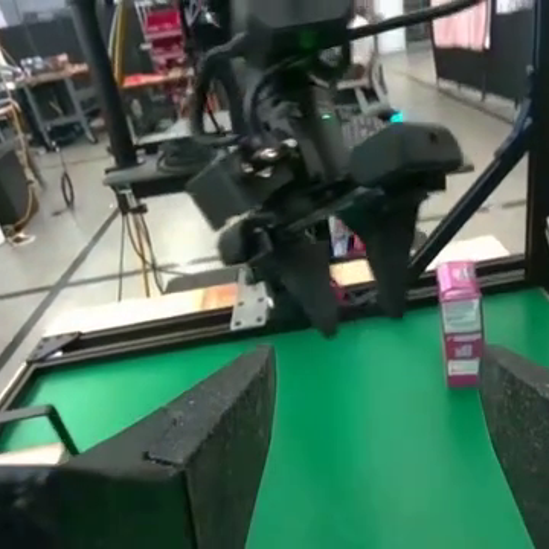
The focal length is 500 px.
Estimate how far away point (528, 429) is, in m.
0.08
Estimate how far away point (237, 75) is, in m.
0.31
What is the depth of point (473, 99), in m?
4.99
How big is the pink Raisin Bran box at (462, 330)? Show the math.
Physical size ≈ 13.5 cm
Endpoints: (457, 261), (467, 384)
Size in the image = √((467 - 457)² + (384 - 261)²) = 123 px
